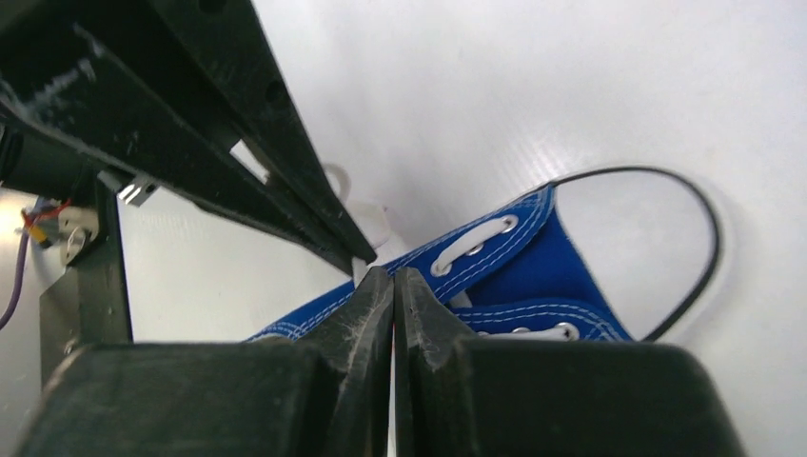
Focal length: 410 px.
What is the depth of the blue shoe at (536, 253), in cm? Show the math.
Real span ≈ 12.0 cm
Edges: (407, 253), (719, 253)
Span in pixels = 719 − 407 = 312 px
Distance from the camera = focal length × real span ÷ span in pixels = 410 × 12.0 ÷ 312 = 15.8 cm
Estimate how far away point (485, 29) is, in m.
0.254
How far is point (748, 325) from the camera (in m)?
0.163
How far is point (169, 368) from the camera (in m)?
0.033
